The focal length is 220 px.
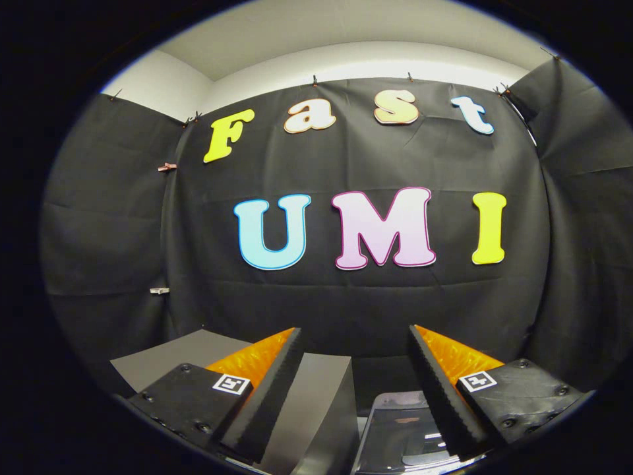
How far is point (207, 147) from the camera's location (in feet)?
3.25

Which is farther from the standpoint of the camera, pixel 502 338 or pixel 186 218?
pixel 186 218

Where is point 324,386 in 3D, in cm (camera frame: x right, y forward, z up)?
(-0.1, 25.0, -25.4)

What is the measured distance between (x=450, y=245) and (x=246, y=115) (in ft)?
4.04

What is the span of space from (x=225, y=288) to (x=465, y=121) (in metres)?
1.45

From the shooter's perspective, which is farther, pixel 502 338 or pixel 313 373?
pixel 502 338

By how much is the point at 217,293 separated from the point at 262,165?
696mm

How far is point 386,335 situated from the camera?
2.431 ft

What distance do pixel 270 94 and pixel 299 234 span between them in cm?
93.7

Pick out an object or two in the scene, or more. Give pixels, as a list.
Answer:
- dark glossy panel (399, 429)
- washing machine (316, 409)

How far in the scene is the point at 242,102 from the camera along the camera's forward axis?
0.98 meters

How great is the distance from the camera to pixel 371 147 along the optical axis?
79.8 cm

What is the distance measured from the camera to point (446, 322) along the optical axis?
2.235ft

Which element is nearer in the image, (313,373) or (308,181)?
(313,373)

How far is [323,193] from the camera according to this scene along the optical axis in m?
0.83

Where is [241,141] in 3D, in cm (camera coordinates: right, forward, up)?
(-39.4, 93.7, 54.2)

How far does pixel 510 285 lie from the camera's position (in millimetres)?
612

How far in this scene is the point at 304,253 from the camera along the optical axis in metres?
0.83
